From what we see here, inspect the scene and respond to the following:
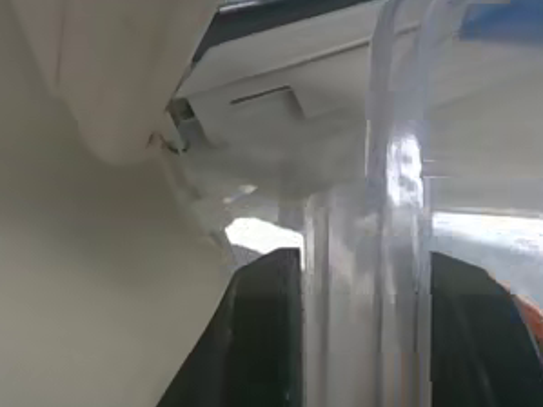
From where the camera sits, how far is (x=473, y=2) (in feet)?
0.318

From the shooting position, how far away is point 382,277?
0.085 m

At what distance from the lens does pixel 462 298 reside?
0.249ft

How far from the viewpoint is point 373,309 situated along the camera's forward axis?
8.4 centimetres

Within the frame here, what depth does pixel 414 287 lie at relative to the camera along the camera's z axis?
81 millimetres

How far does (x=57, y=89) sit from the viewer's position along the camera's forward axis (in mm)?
141

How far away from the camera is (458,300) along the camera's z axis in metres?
0.076

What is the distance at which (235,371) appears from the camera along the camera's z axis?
0.067 meters

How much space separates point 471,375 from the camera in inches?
2.63
